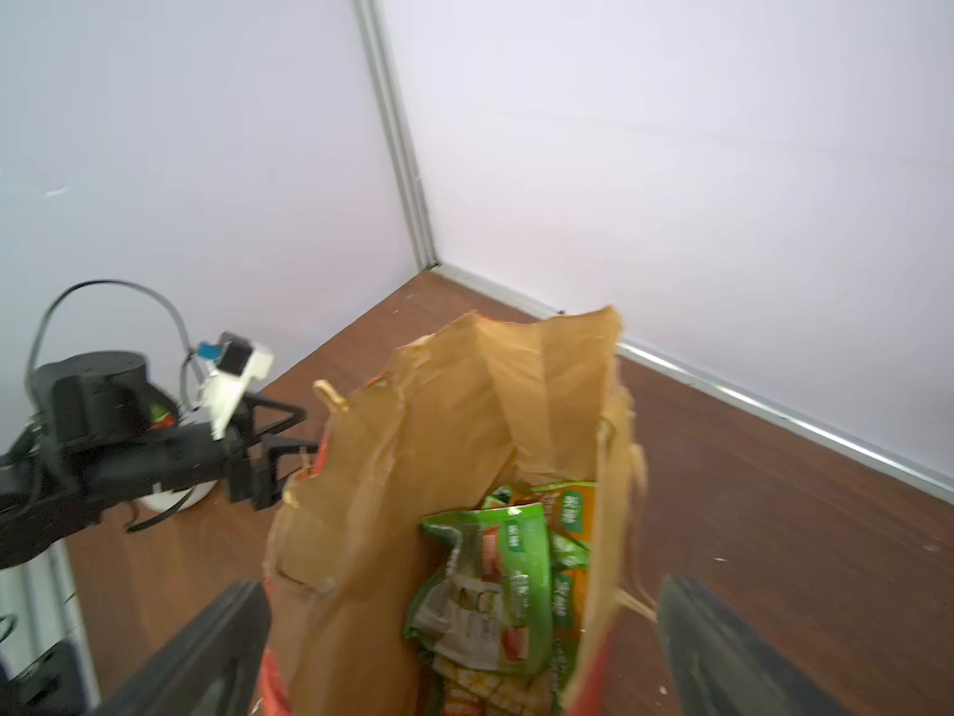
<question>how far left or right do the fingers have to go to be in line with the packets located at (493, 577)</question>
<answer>46mm right.</answer>
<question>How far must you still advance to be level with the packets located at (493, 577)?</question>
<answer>196mm.</answer>
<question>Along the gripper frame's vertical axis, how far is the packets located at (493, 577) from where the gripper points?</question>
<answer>261mm down.</answer>
